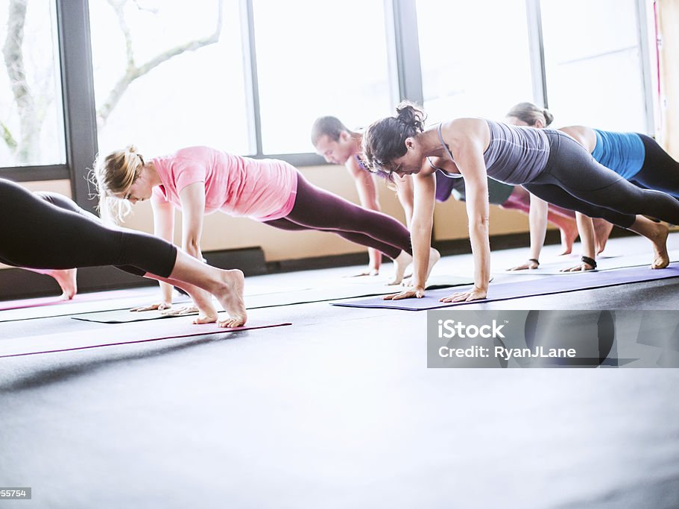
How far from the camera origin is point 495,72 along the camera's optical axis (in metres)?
6.65

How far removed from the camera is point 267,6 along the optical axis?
5769mm

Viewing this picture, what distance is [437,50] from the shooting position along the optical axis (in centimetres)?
635

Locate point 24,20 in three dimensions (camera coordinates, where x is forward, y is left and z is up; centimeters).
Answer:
(498, 211, 157)

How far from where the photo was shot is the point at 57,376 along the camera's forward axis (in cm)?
174

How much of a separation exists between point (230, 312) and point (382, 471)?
1.44m

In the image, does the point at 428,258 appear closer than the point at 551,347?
No

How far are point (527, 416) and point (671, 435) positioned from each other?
0.73 feet

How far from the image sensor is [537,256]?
3970 mm

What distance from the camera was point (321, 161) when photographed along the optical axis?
590 cm

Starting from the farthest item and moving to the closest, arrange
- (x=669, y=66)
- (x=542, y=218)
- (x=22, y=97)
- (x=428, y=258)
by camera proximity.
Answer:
(x=669, y=66) > (x=22, y=97) > (x=542, y=218) > (x=428, y=258)

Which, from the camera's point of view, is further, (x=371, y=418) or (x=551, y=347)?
(x=551, y=347)

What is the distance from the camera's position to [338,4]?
6.08 meters

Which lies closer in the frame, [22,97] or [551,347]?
[551,347]

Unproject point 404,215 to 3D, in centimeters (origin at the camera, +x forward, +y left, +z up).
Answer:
(605, -53, 32)

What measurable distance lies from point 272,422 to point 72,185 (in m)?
4.19

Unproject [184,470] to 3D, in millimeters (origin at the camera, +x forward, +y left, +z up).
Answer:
(1026, 215, -300)

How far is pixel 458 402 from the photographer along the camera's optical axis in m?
1.31

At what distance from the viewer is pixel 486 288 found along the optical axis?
256cm

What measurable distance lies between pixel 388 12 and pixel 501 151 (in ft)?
12.7

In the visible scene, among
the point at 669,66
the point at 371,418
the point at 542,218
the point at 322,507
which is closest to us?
the point at 322,507

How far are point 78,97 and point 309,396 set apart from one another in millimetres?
4200

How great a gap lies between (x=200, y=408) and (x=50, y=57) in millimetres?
4342
